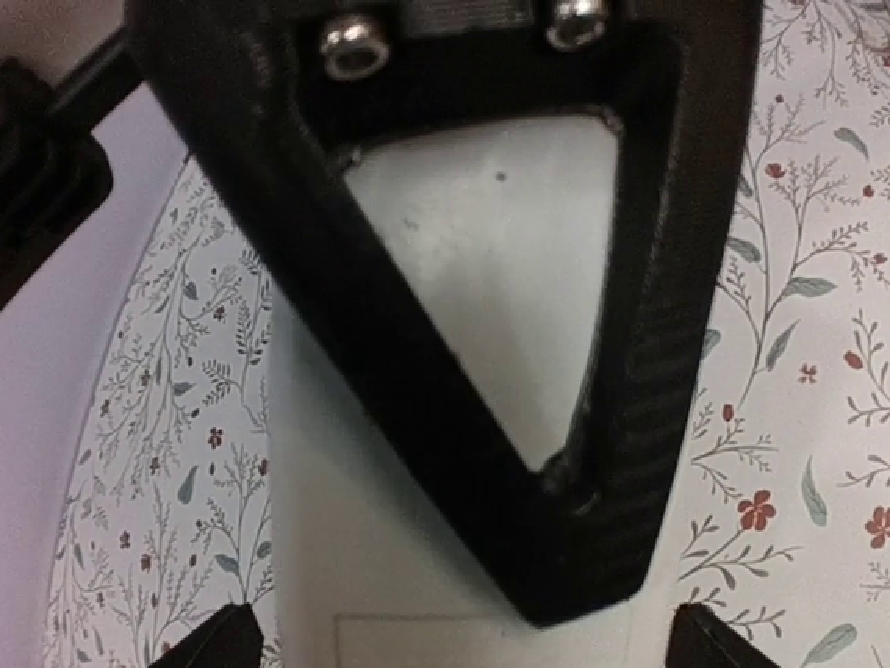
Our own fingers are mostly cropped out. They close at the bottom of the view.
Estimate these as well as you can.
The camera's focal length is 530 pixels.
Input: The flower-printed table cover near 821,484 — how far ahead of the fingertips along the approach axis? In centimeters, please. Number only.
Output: 9.8
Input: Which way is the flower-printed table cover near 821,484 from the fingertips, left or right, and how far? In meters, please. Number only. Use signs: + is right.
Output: +0.162
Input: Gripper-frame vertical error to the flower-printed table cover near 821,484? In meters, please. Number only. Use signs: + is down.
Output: +0.045
